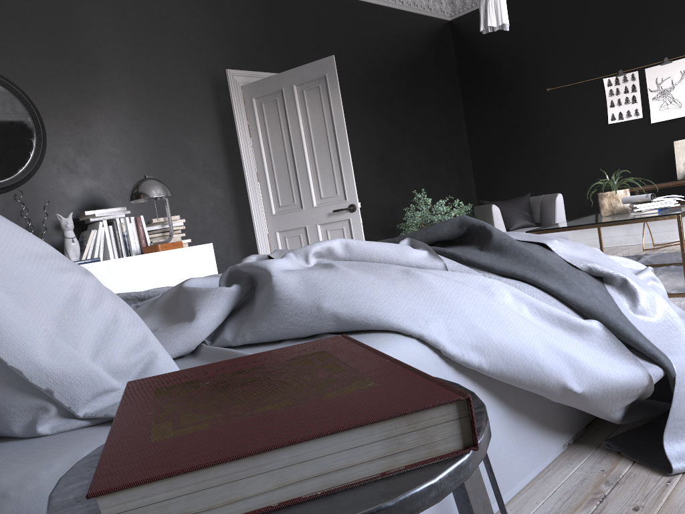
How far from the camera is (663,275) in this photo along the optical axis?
4.86 metres

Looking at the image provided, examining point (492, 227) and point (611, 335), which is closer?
point (611, 335)

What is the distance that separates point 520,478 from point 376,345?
2.31 ft

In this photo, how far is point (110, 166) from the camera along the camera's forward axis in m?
4.89

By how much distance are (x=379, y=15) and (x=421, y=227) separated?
2.79 m

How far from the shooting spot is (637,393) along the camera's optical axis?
67.4 inches

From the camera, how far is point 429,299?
1.55 m

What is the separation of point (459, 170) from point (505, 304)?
285 inches

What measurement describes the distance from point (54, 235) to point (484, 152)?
610 cm

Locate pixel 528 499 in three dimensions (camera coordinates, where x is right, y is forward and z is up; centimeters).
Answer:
(53, 169, -66)

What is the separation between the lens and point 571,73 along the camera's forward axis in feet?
25.0

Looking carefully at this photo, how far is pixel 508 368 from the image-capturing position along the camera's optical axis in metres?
1.55

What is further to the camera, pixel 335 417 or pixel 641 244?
pixel 641 244

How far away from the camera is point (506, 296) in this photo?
167cm

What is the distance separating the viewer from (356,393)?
501 mm

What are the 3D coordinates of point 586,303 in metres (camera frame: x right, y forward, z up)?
(0.72, 1.76, -0.10)

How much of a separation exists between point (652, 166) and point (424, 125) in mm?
2867

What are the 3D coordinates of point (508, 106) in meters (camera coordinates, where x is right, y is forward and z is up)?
(2.32, 8.27, 2.27)

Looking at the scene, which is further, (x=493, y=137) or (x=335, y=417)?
(x=493, y=137)

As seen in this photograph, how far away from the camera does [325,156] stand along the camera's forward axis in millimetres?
5587

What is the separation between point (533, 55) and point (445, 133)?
1511 mm

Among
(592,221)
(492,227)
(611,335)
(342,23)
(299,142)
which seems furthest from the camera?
(342,23)

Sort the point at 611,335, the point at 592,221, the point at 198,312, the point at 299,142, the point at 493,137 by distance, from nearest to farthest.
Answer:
1. the point at 198,312
2. the point at 611,335
3. the point at 592,221
4. the point at 299,142
5. the point at 493,137
